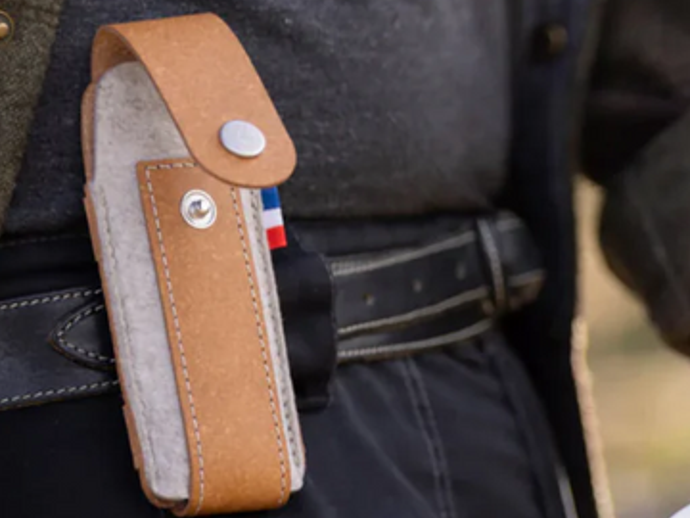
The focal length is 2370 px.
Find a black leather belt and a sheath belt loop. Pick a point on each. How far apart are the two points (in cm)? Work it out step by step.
Black leather belt: pixel (357, 319), depth ≈ 72.5 cm
Sheath belt loop: pixel (194, 263), depth ≈ 66.8 cm
Offset in the image plane ≈ 4.8 cm
Depth offset = 72.5 − 66.8 = 5.7 cm
Straight-line distance = √(offset in the image plane² + depth offset²) = √(4.8² + 5.7²) = 7.5 cm
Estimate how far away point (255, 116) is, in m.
0.650
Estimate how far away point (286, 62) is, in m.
0.708
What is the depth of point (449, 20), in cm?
75.6
